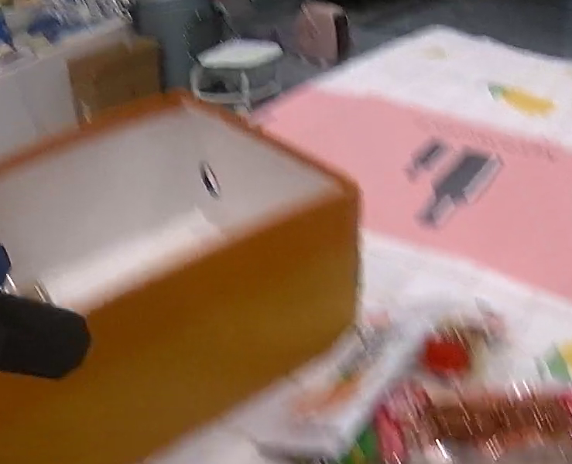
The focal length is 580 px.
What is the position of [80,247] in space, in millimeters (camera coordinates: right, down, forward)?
(-166, 7, 453)

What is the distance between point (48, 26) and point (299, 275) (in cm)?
171.7

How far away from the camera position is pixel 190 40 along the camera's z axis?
5.904ft

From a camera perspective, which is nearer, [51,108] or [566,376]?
[566,376]

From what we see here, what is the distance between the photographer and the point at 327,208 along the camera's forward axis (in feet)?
0.99

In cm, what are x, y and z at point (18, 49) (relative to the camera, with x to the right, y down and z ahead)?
(-84.0, -60.6, 162.8)

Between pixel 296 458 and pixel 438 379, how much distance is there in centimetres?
9.6

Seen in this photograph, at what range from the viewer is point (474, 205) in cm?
50.9

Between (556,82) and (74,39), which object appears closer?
(556,82)

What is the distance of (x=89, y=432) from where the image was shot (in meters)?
0.26

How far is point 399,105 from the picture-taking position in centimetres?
71.9

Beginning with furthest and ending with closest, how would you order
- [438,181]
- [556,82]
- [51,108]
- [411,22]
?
[411,22] > [51,108] > [556,82] > [438,181]

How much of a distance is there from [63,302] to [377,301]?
238 mm

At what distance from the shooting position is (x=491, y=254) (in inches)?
17.50

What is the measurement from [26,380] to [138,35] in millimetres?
1816

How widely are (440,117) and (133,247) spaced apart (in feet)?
1.33

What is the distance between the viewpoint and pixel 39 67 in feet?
5.26

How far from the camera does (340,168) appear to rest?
1.902 feet

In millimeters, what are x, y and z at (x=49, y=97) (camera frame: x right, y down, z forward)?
(-731, -443, 1672)

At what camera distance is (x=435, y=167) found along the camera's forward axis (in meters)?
0.57

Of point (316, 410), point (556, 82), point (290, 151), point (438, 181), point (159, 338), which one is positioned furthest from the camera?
point (556, 82)

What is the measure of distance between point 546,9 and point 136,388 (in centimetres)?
407.6
